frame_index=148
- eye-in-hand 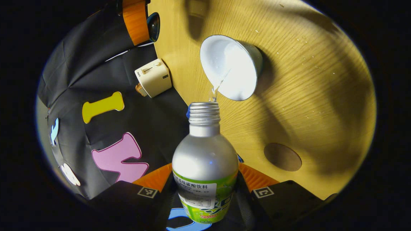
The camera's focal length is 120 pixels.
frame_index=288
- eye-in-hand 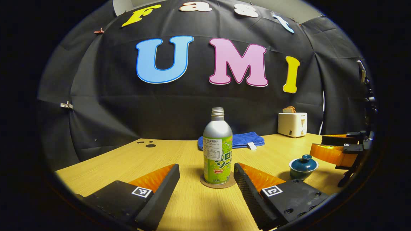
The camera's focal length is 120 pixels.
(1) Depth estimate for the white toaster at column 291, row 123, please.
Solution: About 53.7 centimetres
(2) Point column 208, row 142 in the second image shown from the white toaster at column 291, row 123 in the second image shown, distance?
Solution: About 60.6 centimetres
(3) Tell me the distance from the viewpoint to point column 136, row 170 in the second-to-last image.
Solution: About 32.6 centimetres
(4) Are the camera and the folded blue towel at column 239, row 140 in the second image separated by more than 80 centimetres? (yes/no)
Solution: No
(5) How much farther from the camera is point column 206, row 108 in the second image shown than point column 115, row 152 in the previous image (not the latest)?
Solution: 24.2 centimetres
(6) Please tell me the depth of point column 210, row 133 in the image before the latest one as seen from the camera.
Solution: About 9.0 centimetres
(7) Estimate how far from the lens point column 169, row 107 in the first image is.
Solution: About 52.4 centimetres
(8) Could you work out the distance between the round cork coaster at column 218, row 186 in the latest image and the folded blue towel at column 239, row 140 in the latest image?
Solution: About 36.6 centimetres
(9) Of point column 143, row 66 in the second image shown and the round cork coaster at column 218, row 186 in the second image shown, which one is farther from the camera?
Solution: Point column 143, row 66 in the second image shown
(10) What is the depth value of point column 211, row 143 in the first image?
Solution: About 8.6 centimetres
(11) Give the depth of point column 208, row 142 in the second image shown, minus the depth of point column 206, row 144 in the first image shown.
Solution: 12.5 centimetres
